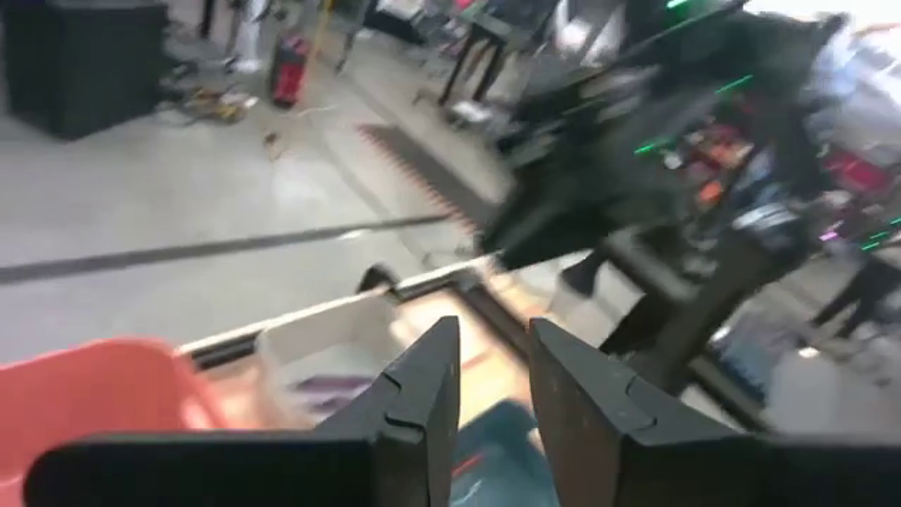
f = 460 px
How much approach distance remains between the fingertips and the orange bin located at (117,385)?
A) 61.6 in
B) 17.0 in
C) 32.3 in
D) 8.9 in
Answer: D) 8.9 in
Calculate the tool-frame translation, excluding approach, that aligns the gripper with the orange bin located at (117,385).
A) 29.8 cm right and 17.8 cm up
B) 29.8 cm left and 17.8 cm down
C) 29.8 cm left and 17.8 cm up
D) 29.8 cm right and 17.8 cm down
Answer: B) 29.8 cm left and 17.8 cm down
